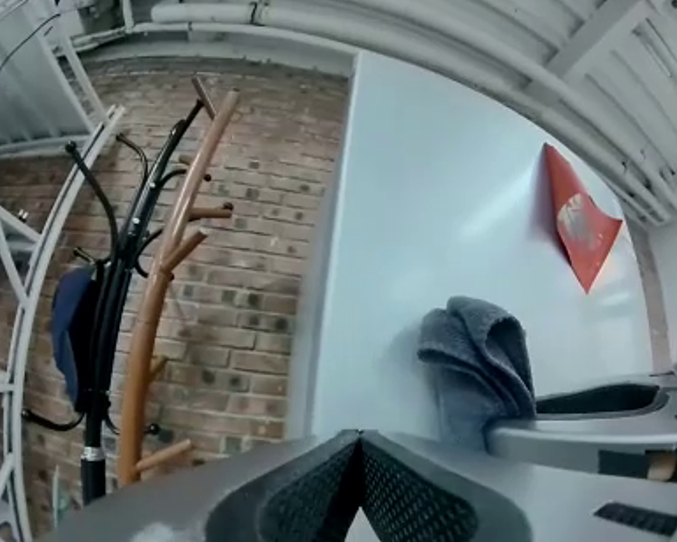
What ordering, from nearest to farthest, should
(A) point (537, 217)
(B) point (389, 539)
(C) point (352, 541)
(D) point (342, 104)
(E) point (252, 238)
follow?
(B) point (389, 539) < (C) point (352, 541) < (A) point (537, 217) < (E) point (252, 238) < (D) point (342, 104)

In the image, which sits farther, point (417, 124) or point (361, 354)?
point (417, 124)

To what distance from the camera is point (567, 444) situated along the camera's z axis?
72 mm

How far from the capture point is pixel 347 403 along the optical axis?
0.14m

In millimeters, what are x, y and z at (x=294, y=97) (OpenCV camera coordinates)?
(-195, -753, 1066)

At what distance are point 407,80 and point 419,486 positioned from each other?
32.8 cm

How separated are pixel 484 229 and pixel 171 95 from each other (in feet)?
4.36

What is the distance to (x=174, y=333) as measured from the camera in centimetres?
67.1

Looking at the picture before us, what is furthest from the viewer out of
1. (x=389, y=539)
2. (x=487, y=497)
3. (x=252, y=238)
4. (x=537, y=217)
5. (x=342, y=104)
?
(x=342, y=104)

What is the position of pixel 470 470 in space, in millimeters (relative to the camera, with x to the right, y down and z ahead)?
(36, 55, 57)

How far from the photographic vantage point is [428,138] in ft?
0.73

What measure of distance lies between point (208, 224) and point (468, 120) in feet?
2.53

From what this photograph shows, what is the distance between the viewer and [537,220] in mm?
223

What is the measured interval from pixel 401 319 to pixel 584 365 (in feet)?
0.67

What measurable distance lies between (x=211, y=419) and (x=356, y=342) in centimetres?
68.0

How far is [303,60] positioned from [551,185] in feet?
4.45

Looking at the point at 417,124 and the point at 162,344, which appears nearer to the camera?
the point at 417,124

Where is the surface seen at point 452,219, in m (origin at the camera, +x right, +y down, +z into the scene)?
(0.088, -0.042, 0.196)

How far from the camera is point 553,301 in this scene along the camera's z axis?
0.20 m

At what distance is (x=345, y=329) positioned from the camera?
0.493 feet

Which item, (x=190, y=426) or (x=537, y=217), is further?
(x=190, y=426)

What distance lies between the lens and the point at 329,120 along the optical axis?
3.466 feet

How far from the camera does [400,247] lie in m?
0.18
